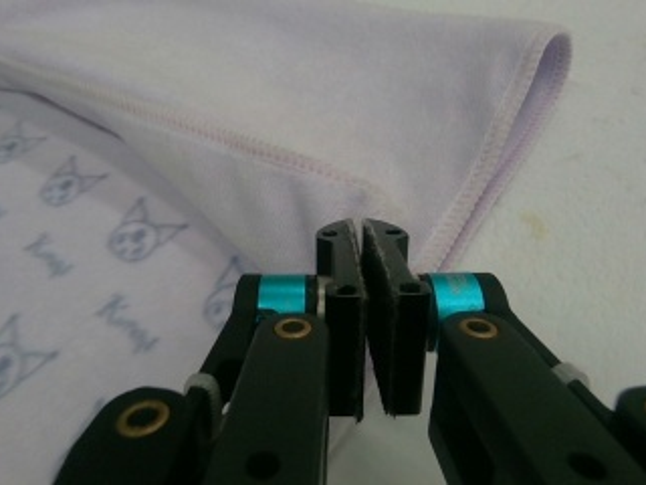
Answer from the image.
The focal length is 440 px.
Input: So is the point at <384, 443> further from the camera than 180 millimetres, would you say?
Output: No.
Input: Find the depth of the point at <51, 190>.
Output: Around 187 millimetres.
Input: Length of the straight line joining the point at <190, 73> and the point at <297, 106>?
Output: Around 56 millimetres.
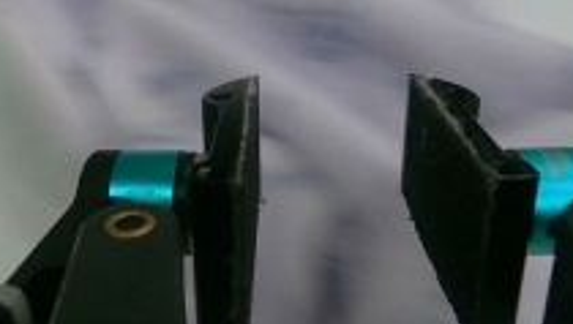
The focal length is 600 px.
Input: So is the point at <525, 205> further from the camera than 100 millimetres, would you say?
Output: No.
Input: Find the depth of the point at <506, 175>.
Output: Around 79 millimetres.
Input: Length of the straight line joining the point at <467, 219> and the point at <129, 189>?
Output: Around 48 millimetres.
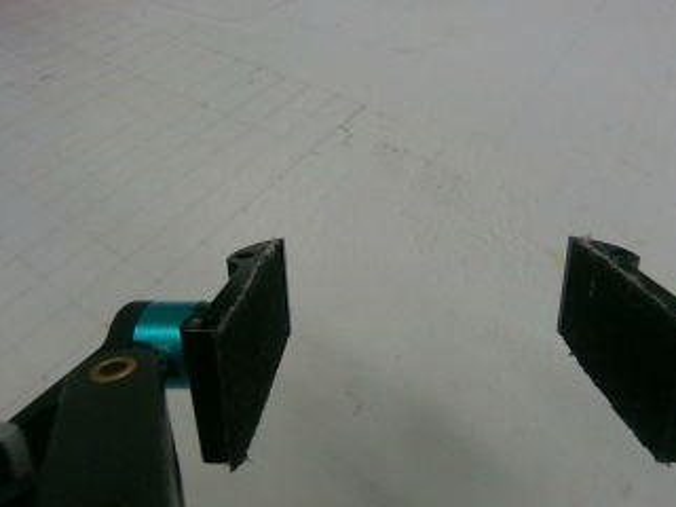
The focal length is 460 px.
Input: So is the point at <7, 180> further from the camera than 390 millimetres, would you say?
Output: No.
Input: Find the depth of the point at <617, 377>.
Output: Around 79 millimetres.
Input: Length of the straight line joining the point at <60, 172> and the point at <7, 180>?
Output: Around 24 millimetres.
